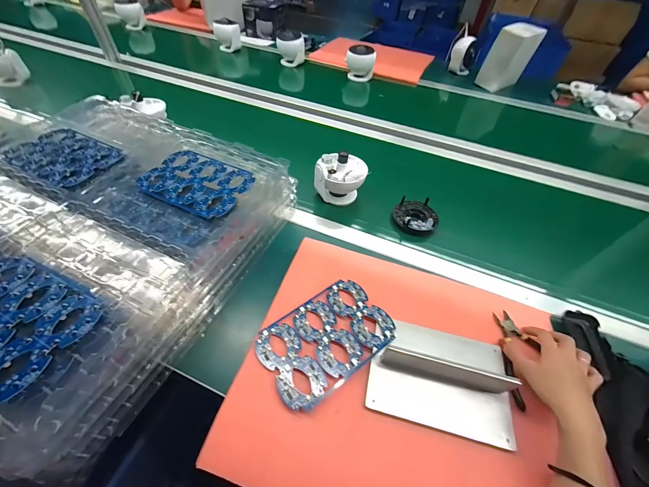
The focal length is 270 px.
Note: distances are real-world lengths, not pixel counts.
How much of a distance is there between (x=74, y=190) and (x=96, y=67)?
0.988m

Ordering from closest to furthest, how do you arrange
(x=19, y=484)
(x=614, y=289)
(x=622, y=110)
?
(x=19, y=484), (x=614, y=289), (x=622, y=110)

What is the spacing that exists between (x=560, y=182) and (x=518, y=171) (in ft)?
0.555

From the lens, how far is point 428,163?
1.540m

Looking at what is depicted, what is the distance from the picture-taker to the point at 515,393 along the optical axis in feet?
1.308

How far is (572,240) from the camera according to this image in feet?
3.397

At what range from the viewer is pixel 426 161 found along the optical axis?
154.5 centimetres

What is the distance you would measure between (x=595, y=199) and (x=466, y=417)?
1.015m

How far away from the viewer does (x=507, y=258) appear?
1.265m

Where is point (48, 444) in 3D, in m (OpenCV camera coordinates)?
(-0.285, 0.207, 0.283)

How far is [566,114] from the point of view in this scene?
1.199 m

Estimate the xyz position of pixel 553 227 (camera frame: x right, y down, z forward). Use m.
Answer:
(0.913, -0.065, 1.094)

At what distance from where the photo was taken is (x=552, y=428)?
35.6cm

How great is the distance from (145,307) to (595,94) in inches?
68.82

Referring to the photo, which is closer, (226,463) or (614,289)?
(226,463)

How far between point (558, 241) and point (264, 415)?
49.29 inches

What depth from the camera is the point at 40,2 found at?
1.631 meters

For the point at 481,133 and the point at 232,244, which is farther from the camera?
the point at 481,133

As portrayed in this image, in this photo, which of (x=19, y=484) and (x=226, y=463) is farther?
(x=19, y=484)

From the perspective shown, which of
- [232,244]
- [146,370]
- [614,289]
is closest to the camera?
[146,370]

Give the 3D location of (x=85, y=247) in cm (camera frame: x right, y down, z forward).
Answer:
(-38.1, 0.7, 43.7)

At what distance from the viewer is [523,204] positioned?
1.196 m

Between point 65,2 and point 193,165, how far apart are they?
86.52 inches
